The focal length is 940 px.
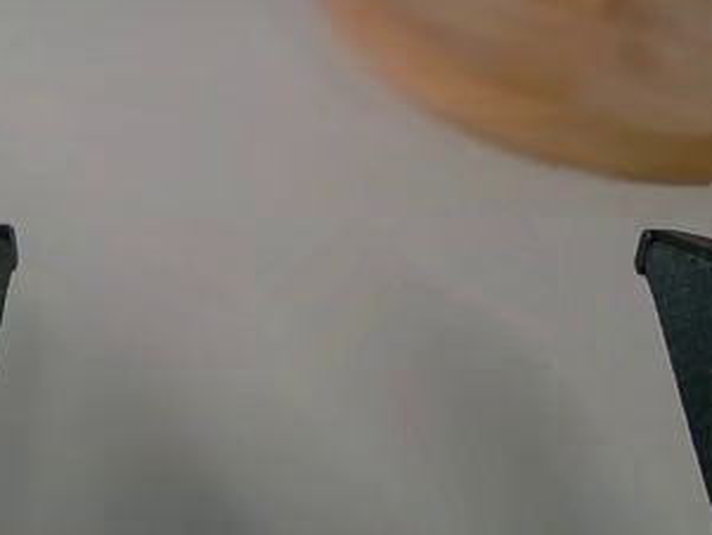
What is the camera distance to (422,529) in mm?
130

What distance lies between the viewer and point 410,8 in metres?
0.21

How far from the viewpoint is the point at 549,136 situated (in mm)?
201

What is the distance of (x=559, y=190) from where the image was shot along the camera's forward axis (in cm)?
20.2

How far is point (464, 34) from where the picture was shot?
0.683 ft

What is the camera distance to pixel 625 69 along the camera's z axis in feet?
0.70

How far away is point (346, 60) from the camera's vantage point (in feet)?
0.71
